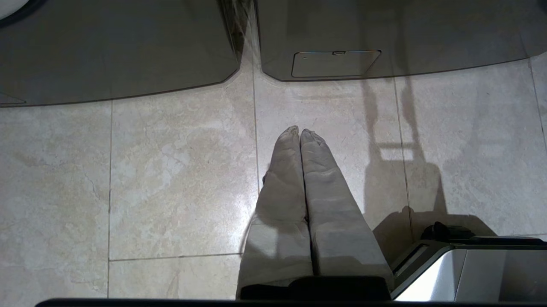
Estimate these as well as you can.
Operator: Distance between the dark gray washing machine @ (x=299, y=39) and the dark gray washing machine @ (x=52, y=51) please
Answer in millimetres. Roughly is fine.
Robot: 388
